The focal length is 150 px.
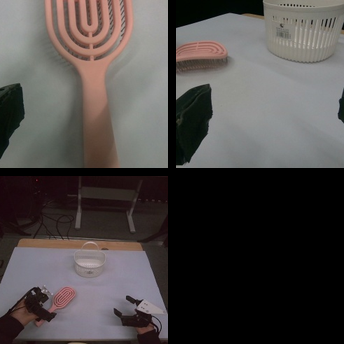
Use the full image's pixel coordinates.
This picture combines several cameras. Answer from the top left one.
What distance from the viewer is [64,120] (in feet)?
0.491

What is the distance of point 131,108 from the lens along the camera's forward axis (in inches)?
6.09

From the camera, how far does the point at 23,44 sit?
15.5cm

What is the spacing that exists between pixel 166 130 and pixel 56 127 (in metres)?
0.112

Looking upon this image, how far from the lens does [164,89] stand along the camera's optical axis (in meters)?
0.159

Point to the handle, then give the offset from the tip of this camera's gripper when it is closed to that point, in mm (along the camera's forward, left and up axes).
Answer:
(97, 115), offset (7, -2, -18)

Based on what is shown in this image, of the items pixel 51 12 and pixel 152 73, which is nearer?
pixel 51 12

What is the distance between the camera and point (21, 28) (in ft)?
0.512

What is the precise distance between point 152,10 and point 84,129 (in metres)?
0.147

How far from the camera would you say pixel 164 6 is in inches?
6.64

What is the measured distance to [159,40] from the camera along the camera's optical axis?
16.4 cm

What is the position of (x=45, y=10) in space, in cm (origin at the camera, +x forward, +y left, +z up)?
(11.2, 2.8, 5.5)

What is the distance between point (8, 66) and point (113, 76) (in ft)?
0.350

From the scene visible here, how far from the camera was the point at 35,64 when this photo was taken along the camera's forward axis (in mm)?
153

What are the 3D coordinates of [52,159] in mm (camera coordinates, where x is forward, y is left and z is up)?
(145, 30, -73)

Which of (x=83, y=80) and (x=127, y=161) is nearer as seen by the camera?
(x=83, y=80)

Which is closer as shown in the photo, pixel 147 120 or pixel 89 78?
pixel 89 78

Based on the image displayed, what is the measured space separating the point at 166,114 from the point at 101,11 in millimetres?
120
